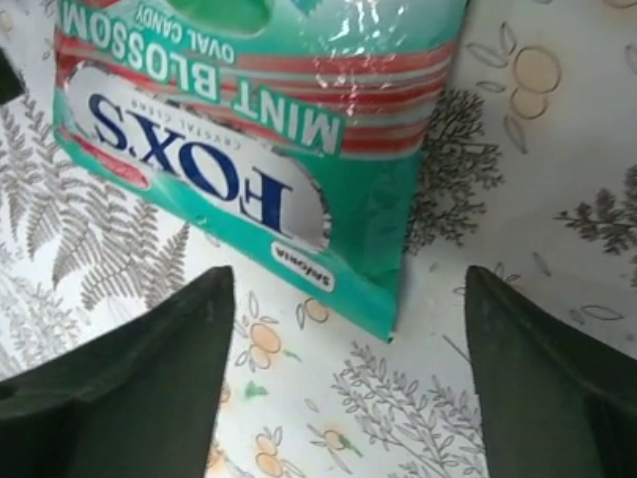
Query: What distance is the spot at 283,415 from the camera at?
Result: 23.2 cm
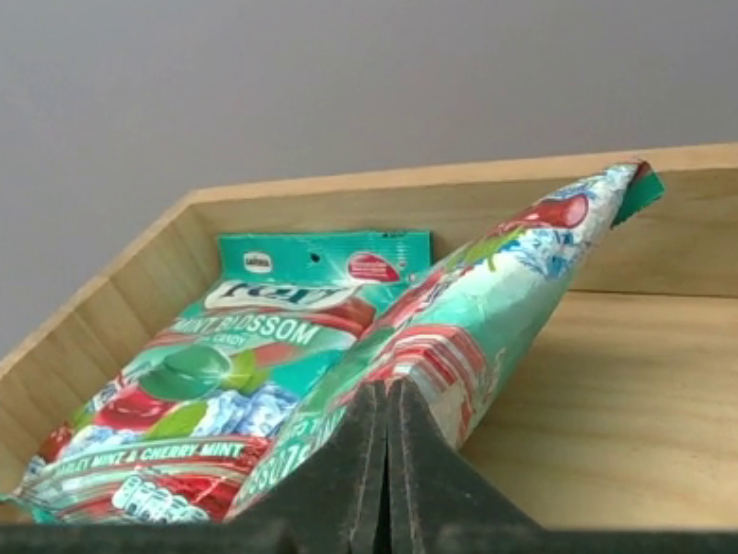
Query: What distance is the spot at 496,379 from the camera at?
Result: 16.5 cm
